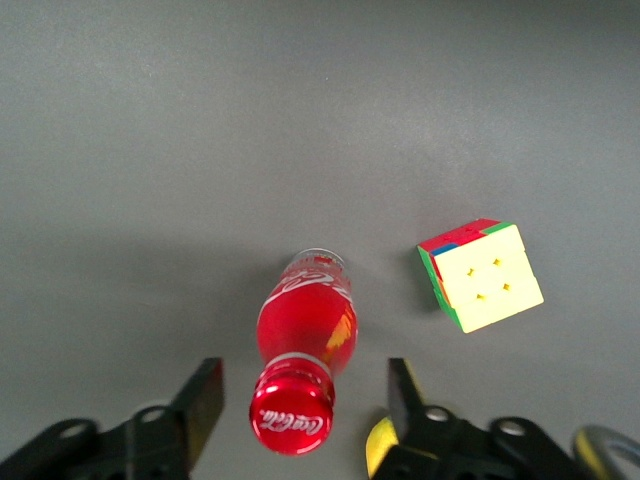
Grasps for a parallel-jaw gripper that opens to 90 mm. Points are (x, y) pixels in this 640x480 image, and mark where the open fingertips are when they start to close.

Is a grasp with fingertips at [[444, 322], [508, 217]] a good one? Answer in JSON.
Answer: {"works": true}

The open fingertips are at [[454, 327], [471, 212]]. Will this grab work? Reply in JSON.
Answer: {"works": true}

